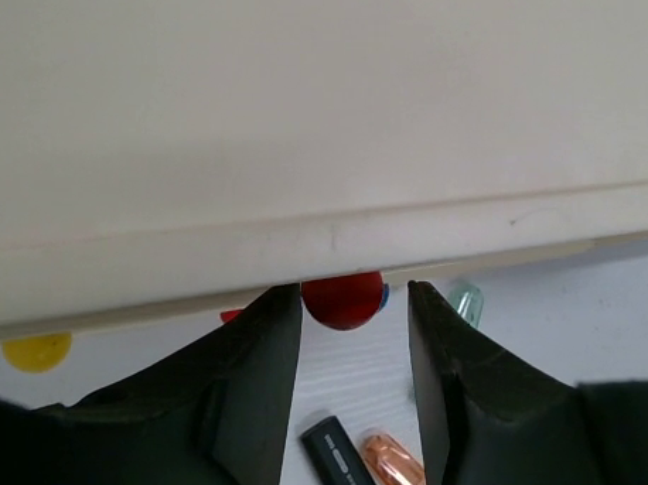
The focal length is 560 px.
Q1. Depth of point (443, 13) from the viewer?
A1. About 10.1 centimeters.

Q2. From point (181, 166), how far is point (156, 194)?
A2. About 0.6 centimeters.

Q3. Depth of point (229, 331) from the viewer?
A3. About 10.7 centimeters.

